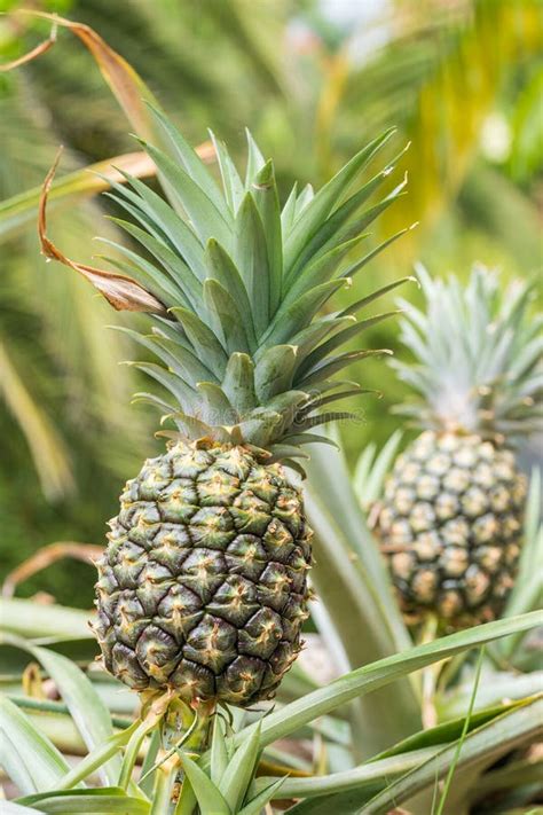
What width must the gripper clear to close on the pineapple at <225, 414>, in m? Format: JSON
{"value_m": 0.111}
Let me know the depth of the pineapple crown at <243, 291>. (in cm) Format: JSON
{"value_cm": 75.1}
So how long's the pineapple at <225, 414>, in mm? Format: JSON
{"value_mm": 306}
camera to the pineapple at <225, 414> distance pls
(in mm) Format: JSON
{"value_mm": 763}
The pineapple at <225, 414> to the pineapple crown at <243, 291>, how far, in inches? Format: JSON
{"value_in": 2.7}
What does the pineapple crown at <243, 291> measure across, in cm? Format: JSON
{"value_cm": 16.2}
